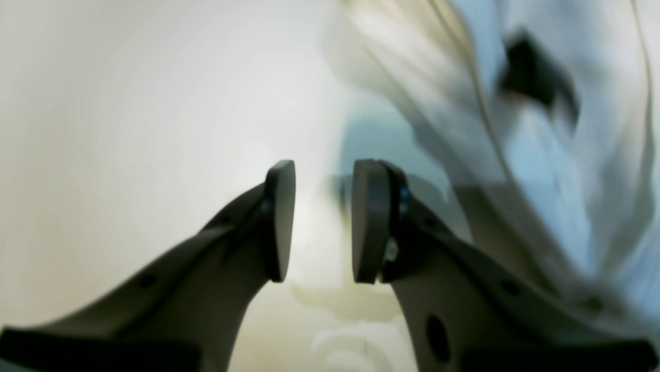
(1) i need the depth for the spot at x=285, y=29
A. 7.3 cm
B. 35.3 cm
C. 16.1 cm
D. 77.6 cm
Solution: C
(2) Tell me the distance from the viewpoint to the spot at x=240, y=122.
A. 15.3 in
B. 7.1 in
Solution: B
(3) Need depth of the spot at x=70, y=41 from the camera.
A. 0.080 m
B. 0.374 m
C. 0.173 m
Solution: C
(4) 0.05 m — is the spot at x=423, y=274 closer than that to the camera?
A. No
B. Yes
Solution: A
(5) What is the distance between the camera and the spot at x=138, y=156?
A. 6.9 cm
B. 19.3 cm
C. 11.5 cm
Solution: B
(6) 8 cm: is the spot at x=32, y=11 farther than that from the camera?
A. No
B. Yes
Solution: B
